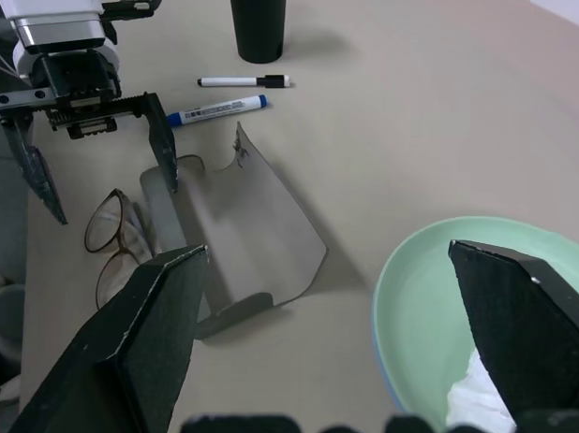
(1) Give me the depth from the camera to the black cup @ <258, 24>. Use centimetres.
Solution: 41.5 centimetres
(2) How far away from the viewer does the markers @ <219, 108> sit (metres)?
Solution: 0.368 metres
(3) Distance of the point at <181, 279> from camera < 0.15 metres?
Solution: Yes
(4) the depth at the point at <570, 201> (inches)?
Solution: 12.5 inches
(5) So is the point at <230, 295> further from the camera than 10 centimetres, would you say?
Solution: Yes
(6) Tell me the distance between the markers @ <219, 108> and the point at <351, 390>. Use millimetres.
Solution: 281 millimetres
